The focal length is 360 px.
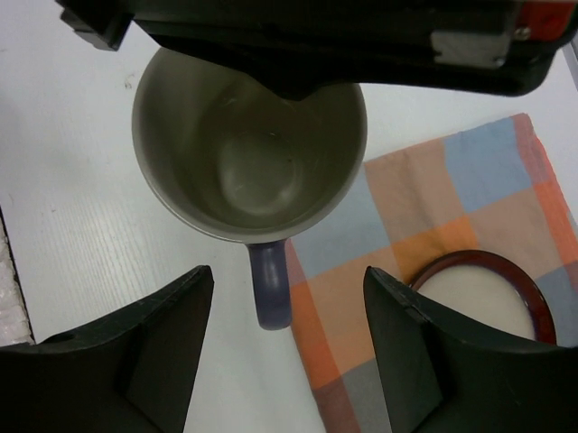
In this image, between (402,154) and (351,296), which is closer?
(351,296)

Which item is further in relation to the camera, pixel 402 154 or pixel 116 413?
pixel 402 154

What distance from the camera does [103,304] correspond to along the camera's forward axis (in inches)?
12.92

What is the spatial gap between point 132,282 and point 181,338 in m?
0.255

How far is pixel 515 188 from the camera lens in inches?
16.96

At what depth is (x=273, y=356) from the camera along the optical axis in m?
0.353

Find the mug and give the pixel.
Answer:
[244, 144]

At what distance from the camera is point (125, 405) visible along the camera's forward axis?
0.237 ft

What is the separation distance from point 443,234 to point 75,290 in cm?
38.6

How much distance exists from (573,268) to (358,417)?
0.322m

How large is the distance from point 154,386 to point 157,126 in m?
0.086

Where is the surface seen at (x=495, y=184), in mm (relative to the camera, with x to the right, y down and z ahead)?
(253, -37, 426)

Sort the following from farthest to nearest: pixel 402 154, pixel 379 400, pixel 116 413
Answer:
pixel 402 154, pixel 379 400, pixel 116 413

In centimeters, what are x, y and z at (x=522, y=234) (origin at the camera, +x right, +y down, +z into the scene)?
(28.6, 2.3, 42.6)

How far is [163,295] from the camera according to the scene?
102 mm

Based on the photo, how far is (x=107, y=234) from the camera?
1.102 ft

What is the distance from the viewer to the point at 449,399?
0.225 ft

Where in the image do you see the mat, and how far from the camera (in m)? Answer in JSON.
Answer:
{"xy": [433, 207], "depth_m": 0.406}

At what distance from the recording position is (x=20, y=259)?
31.8 cm
